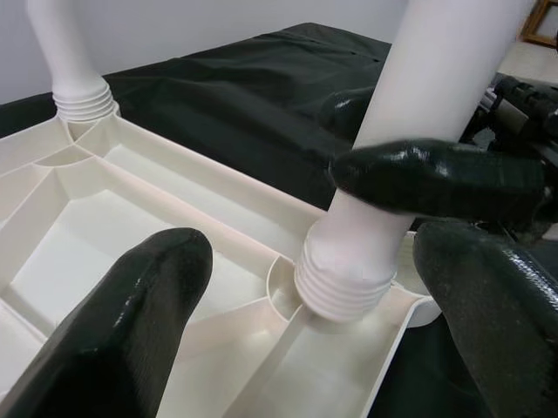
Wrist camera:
range to pixel [34, 231] - 25.6 cm
estimated depth of pixel [248, 98] - 47.0 cm
pixel [476, 44]-pixel [212, 111] closer to camera - pixel [476, 44]
